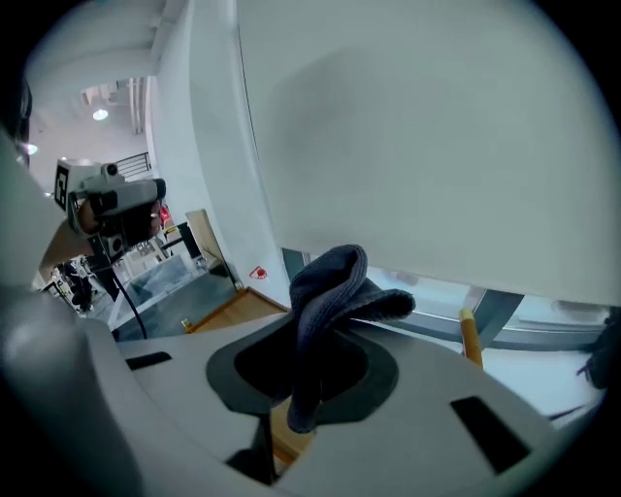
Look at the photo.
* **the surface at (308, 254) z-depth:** 33.2 inches
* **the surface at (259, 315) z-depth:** 17.1 inches
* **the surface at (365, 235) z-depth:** 14.8 inches
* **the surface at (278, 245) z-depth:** 26.0 inches
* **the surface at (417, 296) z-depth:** 22.7 inches
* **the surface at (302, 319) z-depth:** 3.5 inches
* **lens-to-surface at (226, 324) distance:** 15.9 inches
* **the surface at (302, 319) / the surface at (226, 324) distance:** 18.2 inches
